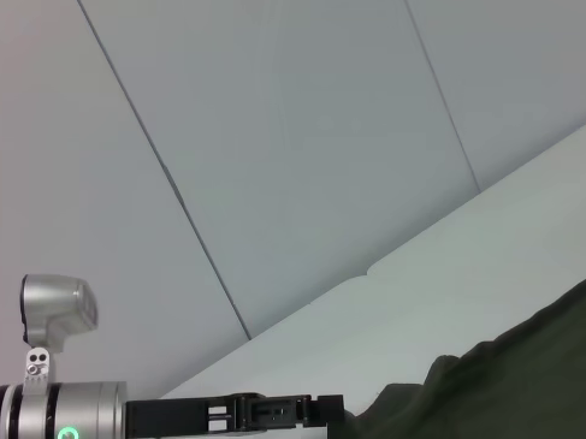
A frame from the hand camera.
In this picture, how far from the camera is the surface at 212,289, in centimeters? 88.2
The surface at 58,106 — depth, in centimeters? 79.5
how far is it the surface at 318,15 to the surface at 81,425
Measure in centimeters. 61.4
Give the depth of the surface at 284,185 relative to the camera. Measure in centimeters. 90.7
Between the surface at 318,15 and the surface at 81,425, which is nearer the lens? surface at 81,425
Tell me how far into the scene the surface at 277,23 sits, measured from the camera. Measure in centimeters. 88.3
